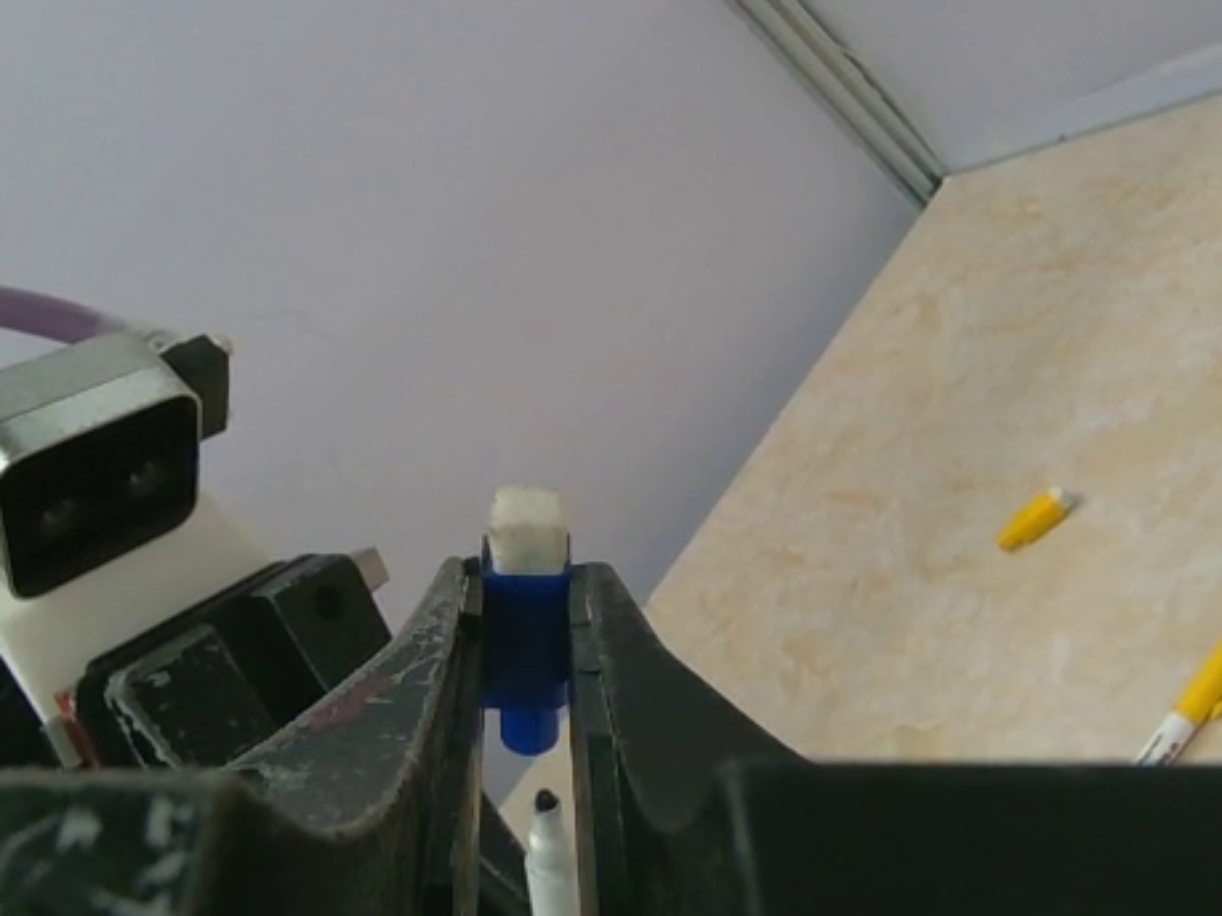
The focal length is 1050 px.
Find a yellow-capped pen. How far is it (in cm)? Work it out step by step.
Pixel: (1052, 501)
Edge pixels: (1005, 550), (1064, 492)
Span in pixels = √((1064 - 1005)² + (550 - 492)²) = 83 px
Actual span ≈ 4.0 cm
Depth = focal length · actual span / span in pixels = 1050 · 4.0 / 83 = 50.6 cm
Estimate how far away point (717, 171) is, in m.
0.872
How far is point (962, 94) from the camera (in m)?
0.844
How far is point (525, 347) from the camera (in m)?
0.819
